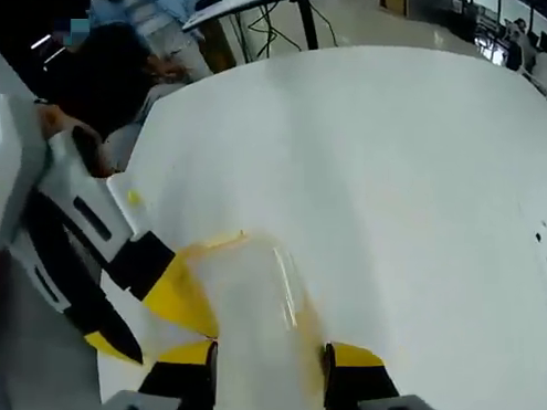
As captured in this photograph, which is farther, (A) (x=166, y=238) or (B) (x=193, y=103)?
(B) (x=193, y=103)

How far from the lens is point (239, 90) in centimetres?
38.5

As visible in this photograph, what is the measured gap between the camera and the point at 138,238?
0.283 ft

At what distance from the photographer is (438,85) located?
1.000 ft

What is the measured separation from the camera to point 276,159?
0.270 metres

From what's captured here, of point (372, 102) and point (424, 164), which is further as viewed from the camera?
point (372, 102)

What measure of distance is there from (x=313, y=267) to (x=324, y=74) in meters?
0.339

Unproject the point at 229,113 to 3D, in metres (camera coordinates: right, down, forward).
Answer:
(-0.069, -0.148, 0.348)

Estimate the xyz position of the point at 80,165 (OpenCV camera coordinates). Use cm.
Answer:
(-7.9, -1.9, 7.0)

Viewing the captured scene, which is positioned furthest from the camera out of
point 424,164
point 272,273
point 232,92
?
point 232,92

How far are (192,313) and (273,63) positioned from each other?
0.483 meters

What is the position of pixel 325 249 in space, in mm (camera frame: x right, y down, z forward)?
(47, 39, 203)

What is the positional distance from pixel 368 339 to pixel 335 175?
0.544 feet

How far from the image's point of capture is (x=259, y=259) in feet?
0.692

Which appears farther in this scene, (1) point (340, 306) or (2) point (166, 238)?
(2) point (166, 238)

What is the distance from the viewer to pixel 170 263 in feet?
0.314

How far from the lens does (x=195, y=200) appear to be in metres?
0.265

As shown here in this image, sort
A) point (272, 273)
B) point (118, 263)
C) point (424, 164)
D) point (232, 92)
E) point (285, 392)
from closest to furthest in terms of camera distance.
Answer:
point (118, 263) → point (285, 392) → point (272, 273) → point (424, 164) → point (232, 92)

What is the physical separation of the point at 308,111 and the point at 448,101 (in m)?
0.248

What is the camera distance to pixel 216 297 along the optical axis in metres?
0.199

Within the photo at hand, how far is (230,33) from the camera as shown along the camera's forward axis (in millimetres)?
1631

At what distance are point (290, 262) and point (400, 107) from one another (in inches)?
10.77

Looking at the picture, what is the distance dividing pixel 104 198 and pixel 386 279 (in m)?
0.205
